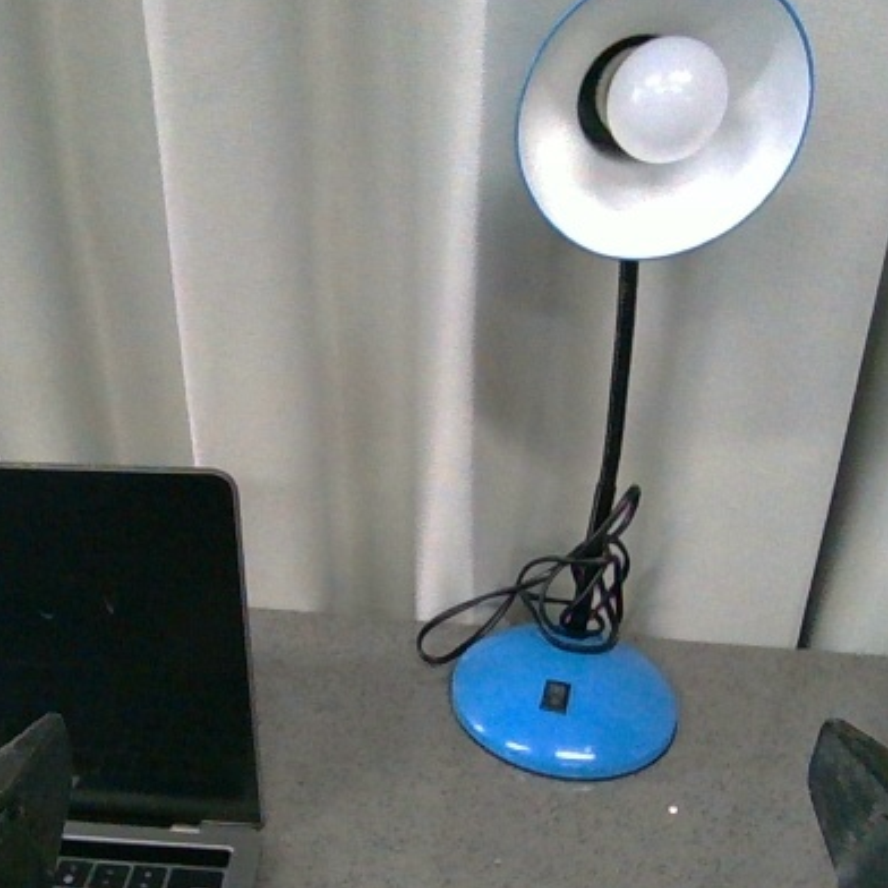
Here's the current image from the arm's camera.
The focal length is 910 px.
If the gripper ignored the item closer to the image's bottom edge, which of the blue desk lamp at (669, 91) or the laptop at (89, 624) would it pick? -> The blue desk lamp.
Reading the picture like a line of English text, which of the blue desk lamp at (669, 91) or the laptop at (89, 624) would you reach first? -> The laptop.
Starting from the centre of the picture, which direction leads away from the laptop at (89, 624), right or left? -> Right.
Would a leftward sideways sweep of the gripper, in the camera's view, be the direction that could clip the blue desk lamp at (669, 91)? -> No.
